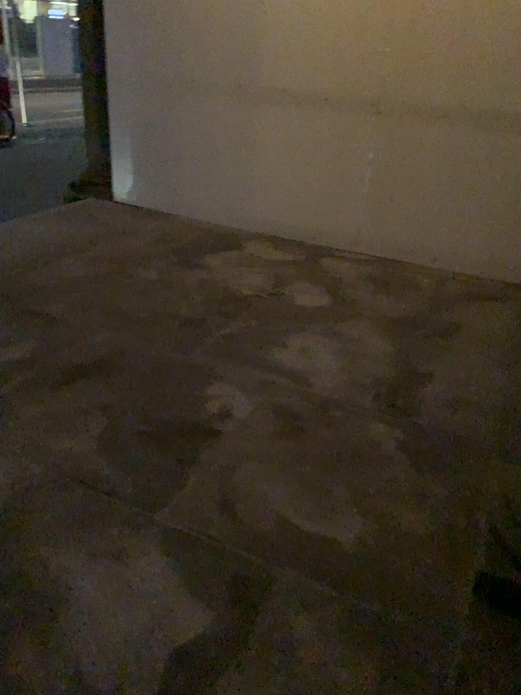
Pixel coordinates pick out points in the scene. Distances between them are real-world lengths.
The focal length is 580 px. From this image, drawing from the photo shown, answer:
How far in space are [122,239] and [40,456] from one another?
2623 millimetres

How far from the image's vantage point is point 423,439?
243cm

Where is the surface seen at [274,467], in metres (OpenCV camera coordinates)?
(0.06, 0.49, 2.21)

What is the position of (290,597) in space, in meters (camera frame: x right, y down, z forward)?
(0.09, 0.76, 1.69)

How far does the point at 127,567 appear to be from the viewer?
175cm

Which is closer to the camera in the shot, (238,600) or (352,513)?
(238,600)

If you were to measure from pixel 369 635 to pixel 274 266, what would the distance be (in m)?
2.94

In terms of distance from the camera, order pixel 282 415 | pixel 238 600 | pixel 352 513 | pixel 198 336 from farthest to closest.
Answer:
1. pixel 198 336
2. pixel 282 415
3. pixel 352 513
4. pixel 238 600

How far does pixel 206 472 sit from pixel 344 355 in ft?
3.89

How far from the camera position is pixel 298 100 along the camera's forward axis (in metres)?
4.34

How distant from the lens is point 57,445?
2.24m

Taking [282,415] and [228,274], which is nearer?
[282,415]

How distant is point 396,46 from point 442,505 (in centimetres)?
318

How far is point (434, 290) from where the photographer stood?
3963 millimetres

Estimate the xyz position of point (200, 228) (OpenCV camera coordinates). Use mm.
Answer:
(-496, -946, 4867)

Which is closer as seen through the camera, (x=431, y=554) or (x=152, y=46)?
(x=431, y=554)

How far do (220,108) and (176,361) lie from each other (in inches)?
103

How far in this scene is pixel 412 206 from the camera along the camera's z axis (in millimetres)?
4273

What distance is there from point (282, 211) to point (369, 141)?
0.90m

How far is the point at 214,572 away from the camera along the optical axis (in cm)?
176

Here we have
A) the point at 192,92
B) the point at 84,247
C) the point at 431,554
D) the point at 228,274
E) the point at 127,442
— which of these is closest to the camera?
the point at 431,554

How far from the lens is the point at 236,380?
9.08 ft

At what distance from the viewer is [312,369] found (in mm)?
2908
